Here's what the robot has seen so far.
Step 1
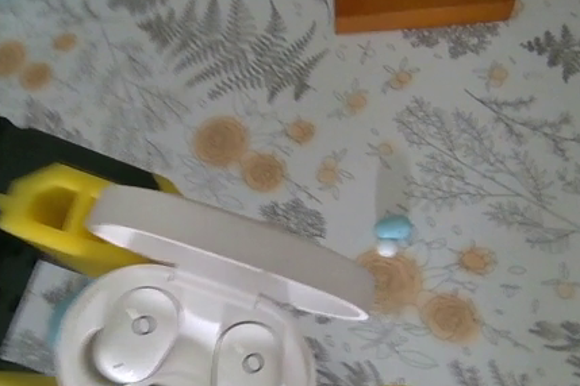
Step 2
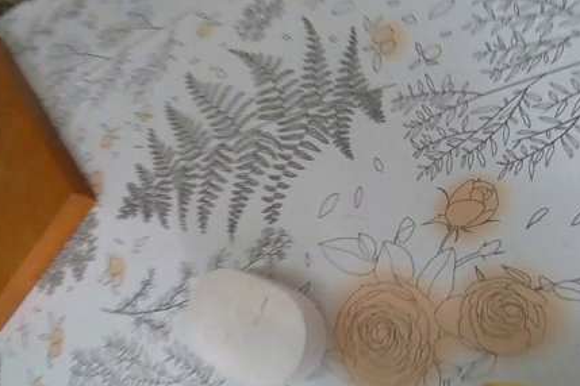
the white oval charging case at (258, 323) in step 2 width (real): 4.2 cm
